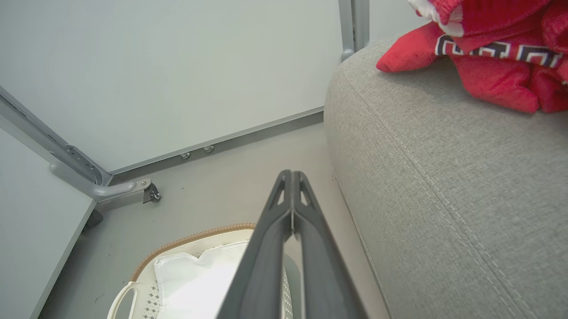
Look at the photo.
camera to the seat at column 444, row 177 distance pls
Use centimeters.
17.9 cm
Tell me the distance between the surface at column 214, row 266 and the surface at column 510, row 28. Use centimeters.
55.0 cm
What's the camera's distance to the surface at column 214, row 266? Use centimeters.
45.8 cm
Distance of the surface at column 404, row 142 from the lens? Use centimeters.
21.8 cm
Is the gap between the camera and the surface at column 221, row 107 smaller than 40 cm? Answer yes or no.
no
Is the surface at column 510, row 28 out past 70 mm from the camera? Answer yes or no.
yes
